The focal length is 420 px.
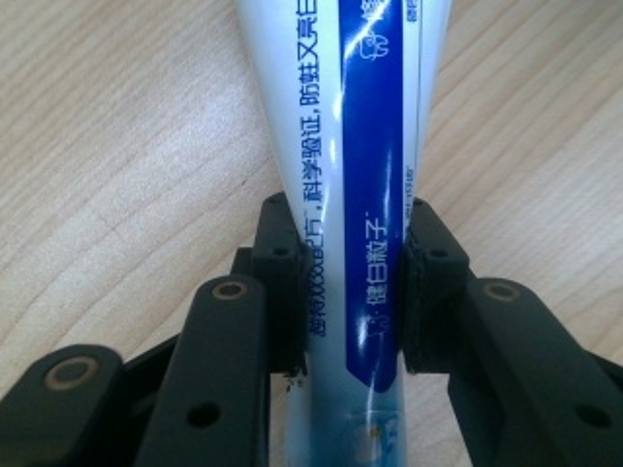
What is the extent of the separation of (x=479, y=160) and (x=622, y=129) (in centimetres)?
5.2

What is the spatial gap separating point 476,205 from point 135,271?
4.47 inches

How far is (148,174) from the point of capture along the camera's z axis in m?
0.13

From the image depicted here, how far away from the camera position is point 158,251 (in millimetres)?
135

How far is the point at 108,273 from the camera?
134 mm

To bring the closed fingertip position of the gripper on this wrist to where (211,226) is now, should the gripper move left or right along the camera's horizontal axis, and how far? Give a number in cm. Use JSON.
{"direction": "left", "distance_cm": 4.3}

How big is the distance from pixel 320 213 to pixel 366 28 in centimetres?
3.5

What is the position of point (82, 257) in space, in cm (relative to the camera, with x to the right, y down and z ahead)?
(-7.2, 0.8, 13.3)

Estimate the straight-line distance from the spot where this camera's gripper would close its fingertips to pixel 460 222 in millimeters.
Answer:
49

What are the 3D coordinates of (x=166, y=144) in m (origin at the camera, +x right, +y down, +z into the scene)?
(-0.045, -0.028, 0.132)

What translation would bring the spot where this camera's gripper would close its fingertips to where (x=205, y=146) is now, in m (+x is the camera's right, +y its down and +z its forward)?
(-0.044, -0.029, 0.022)

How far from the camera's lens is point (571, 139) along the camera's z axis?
142 millimetres

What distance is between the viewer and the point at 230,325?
6.6 centimetres

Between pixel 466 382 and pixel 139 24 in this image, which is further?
pixel 139 24

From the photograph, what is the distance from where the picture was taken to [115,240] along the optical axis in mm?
133

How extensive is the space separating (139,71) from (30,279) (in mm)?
73

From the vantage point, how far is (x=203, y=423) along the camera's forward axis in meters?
0.05

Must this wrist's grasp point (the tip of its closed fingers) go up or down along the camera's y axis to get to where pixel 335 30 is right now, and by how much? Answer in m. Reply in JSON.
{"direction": "up", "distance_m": 0.039}

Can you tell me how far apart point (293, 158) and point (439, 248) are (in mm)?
33

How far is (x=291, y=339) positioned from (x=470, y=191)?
0.09 metres

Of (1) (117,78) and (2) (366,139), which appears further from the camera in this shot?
(1) (117,78)

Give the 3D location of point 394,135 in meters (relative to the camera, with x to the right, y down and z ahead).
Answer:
(0.016, -0.019, 0.081)

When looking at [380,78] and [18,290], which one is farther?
[18,290]

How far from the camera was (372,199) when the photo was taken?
8.3cm

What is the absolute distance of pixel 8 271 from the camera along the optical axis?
0.432 feet
